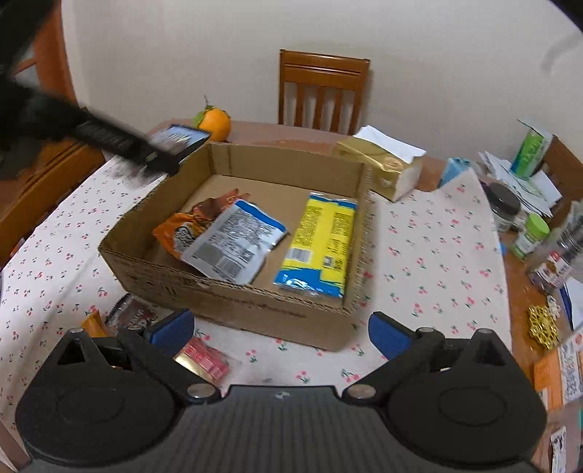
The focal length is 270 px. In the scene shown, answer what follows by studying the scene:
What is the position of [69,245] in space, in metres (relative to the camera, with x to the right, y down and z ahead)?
(-0.341, -0.007, 0.332)

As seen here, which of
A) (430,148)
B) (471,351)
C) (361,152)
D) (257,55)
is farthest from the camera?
(430,148)

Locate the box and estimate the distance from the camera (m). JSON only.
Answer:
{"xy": [233, 295], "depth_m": 0.210}

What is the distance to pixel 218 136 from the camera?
0.513 meters

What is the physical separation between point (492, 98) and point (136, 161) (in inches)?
53.57

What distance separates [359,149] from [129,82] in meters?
1.577

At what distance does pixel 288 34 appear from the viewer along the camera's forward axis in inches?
35.44

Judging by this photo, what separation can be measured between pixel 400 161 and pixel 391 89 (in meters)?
0.846

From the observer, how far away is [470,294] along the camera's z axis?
29.4cm

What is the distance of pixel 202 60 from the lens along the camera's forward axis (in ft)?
3.493

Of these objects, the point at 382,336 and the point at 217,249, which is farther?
the point at 217,249

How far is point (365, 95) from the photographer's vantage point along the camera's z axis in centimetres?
102.5

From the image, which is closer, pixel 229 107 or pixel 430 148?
pixel 430 148

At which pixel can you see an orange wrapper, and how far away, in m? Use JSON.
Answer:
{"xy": [175, 233], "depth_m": 0.294}

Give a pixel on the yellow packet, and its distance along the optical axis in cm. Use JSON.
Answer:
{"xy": [316, 244], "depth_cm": 29.9}

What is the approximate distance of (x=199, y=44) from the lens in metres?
1.001

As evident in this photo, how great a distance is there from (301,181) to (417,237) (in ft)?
0.632

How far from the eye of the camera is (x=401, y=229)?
0.371 metres

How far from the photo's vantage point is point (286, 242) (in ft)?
1.073

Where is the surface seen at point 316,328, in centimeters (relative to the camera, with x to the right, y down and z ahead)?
(2.7, 6.5, 21.7)
